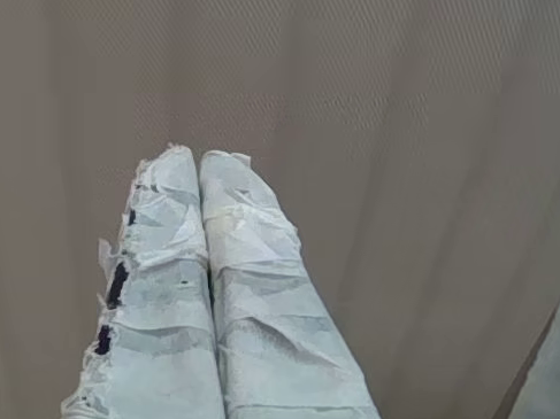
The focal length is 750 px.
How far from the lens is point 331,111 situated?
31.2 centimetres

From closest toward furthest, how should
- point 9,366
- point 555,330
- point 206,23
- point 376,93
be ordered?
point 206,23 < point 376,93 < point 9,366 < point 555,330

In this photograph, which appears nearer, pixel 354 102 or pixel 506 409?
pixel 354 102

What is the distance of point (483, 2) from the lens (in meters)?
0.292

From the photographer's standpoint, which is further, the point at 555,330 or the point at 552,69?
the point at 555,330

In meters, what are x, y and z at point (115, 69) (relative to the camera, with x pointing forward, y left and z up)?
(0.280, 0.062, 0.053)

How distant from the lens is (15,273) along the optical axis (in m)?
0.341

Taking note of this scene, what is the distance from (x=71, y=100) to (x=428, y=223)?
0.174m

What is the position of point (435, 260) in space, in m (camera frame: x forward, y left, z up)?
(0.384, -0.072, -0.024)

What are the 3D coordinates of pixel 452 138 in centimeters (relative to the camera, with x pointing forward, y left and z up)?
(33.3, -6.9, 3.0)

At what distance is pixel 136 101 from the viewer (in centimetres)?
29.1

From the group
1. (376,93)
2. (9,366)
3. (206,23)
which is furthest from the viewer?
(9,366)

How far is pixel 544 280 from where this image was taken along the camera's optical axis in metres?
0.409

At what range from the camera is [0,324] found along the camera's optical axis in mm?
363

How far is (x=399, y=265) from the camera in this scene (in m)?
0.382

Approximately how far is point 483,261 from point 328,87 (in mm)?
138

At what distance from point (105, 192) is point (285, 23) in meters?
0.104

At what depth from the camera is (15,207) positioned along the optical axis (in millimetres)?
315

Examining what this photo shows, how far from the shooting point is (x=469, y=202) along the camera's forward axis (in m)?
0.361

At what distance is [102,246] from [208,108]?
0.086m

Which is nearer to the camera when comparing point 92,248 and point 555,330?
point 92,248

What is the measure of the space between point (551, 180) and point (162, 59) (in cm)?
18.5

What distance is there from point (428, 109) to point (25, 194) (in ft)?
0.558
